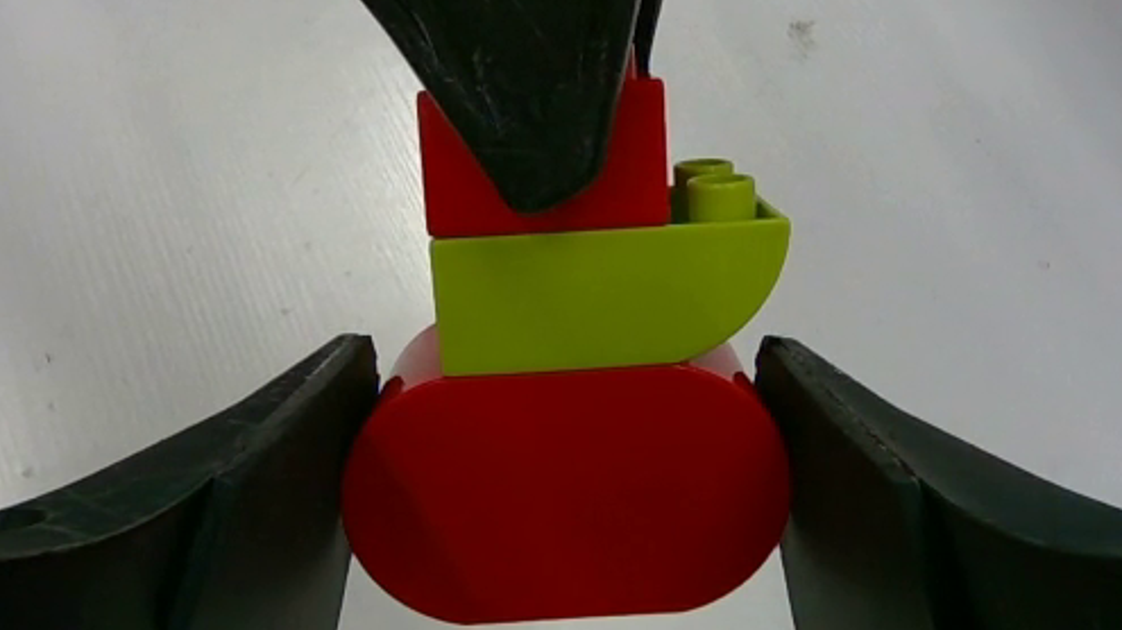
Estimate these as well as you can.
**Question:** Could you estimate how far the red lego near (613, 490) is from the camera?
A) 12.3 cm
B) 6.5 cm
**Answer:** A

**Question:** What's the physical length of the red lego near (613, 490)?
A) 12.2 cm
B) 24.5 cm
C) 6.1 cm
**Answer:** C

